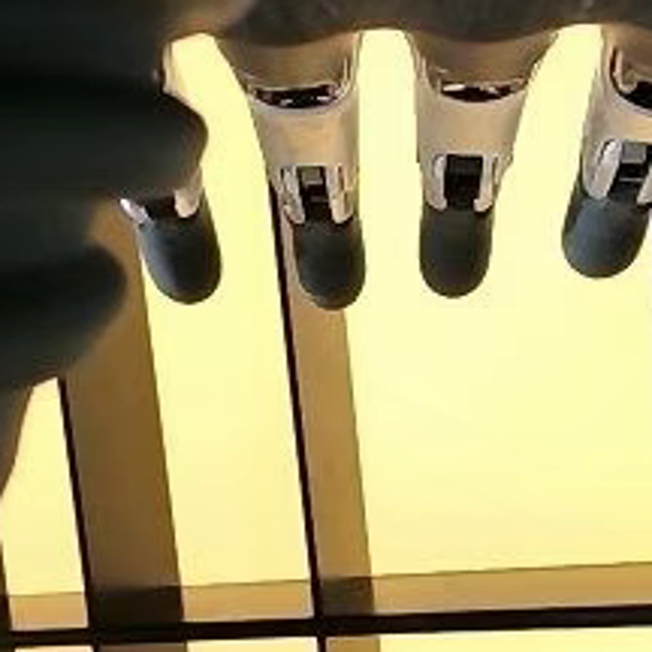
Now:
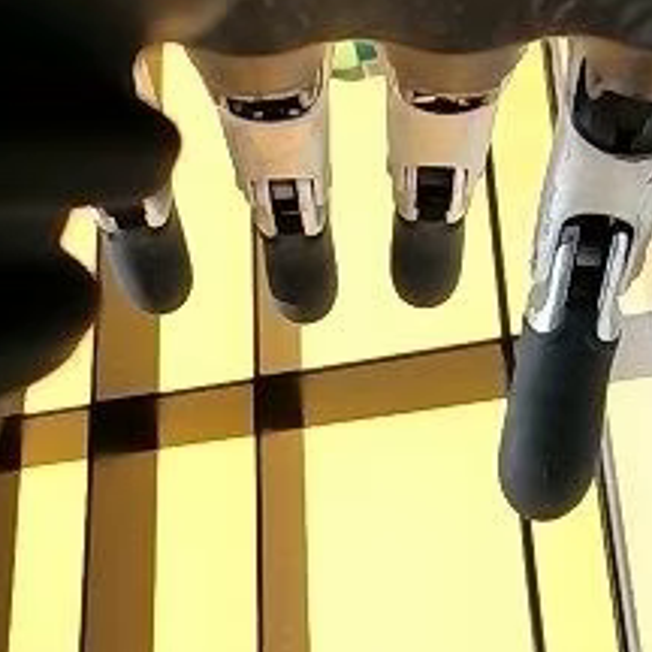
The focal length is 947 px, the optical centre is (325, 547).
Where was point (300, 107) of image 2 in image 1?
moved
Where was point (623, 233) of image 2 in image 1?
moved
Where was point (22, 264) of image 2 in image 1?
on the gripper
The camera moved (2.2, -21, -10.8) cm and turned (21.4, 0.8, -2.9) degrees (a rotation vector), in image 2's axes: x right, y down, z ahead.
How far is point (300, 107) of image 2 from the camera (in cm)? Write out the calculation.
Same point in image 1: it moved, so can't triangulate
Depth ≈ 12.3 cm
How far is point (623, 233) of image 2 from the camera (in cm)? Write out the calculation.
Same point in image 1: it moved, so can't triangulate
Depth ≈ 11.9 cm
